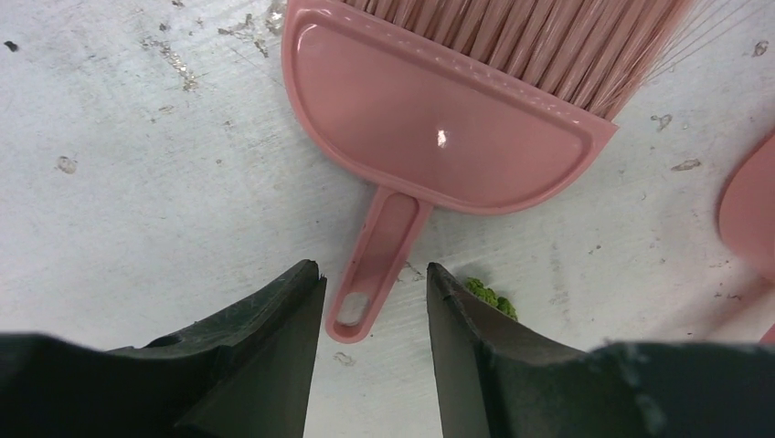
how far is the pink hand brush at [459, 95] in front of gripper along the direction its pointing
~0.046m
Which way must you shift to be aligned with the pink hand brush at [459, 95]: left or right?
Right
